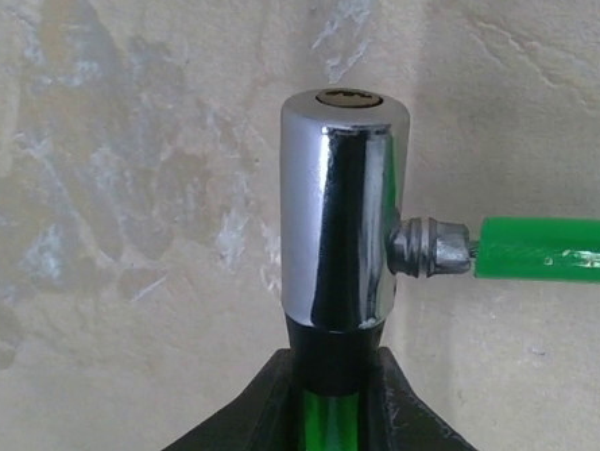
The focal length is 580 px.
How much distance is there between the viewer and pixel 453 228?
10.3cm

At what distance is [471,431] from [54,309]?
0.153 metres

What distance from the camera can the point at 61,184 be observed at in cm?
19.4

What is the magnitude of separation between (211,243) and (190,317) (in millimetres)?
31

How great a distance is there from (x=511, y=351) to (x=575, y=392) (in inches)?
0.89

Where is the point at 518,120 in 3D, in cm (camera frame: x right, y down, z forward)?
(5.3, -2.5, 13.7)

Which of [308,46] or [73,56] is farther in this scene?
[73,56]

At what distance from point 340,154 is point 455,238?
2.7 centimetres

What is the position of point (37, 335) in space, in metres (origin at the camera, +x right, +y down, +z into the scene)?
(-0.098, 0.042, 0.228)

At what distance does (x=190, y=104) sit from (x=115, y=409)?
0.130 meters

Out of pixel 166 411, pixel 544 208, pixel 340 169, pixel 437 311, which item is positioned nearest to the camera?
pixel 340 169

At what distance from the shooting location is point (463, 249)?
101 mm

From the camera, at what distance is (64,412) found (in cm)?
24.2

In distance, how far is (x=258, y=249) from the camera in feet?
0.583

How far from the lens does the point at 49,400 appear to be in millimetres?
242

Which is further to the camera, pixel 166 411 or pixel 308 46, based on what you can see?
pixel 166 411

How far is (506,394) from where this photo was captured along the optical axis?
0.550ft

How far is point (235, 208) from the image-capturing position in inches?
6.88

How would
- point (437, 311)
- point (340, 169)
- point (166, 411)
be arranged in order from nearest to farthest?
point (340, 169) → point (437, 311) → point (166, 411)

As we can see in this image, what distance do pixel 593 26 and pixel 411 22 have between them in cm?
4.1

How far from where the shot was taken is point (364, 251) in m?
0.100

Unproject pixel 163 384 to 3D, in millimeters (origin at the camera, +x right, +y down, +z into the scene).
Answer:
(-49, 58, 216)
